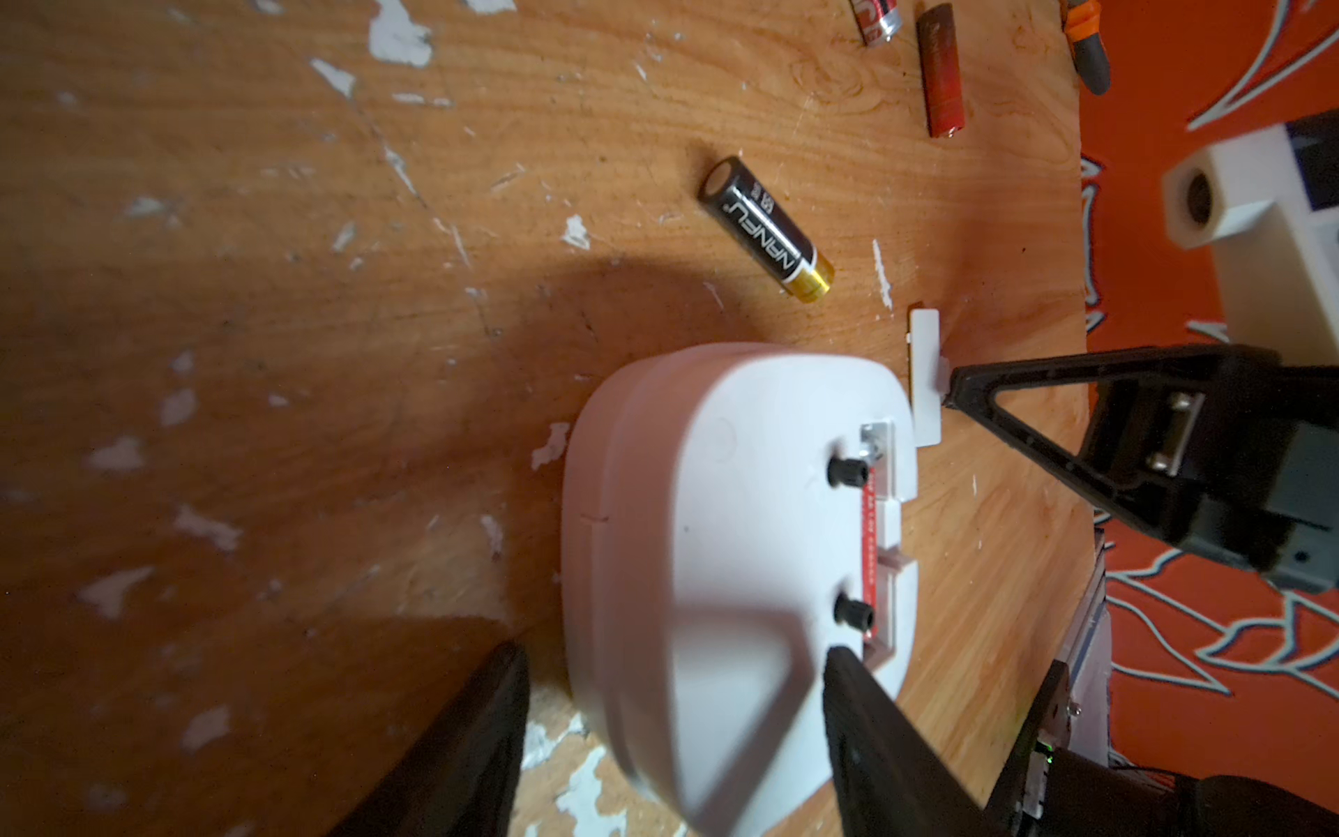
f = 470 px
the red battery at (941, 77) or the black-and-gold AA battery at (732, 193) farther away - The red battery.
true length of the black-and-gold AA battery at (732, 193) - 5.0 centimeters.
